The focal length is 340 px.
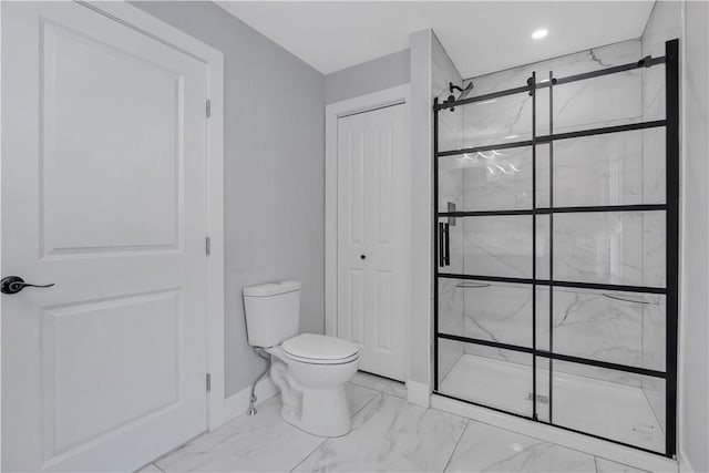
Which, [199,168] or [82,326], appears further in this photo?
[199,168]

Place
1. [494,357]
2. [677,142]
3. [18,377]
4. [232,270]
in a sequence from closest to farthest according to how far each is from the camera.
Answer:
1. [18,377]
2. [677,142]
3. [232,270]
4. [494,357]

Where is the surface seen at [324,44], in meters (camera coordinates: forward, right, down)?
(2.31, -0.21, -1.29)

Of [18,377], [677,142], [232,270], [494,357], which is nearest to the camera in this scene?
[18,377]

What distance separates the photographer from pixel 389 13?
199 centimetres

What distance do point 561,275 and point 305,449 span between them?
5.87 ft

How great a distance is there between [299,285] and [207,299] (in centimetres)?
59

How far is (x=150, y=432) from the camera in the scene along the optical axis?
160cm

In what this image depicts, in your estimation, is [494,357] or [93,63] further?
[494,357]

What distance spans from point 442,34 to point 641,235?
1.65 meters

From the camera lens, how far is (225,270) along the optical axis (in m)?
1.94

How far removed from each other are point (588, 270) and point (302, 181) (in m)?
1.94

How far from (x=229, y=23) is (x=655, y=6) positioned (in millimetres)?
2358

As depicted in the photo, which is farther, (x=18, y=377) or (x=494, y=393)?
(x=494, y=393)

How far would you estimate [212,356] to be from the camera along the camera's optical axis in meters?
1.87

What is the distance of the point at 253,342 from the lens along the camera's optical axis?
204 centimetres

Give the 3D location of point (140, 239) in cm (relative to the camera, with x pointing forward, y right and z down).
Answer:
(157, -98, 2)

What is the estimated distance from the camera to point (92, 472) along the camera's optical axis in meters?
1.41

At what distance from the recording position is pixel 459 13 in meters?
1.98

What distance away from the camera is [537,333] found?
7.22ft

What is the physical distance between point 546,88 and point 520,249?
3.41ft

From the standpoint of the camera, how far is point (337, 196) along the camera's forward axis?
269cm

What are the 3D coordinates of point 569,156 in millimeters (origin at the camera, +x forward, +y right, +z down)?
(2191, 1379, -510)
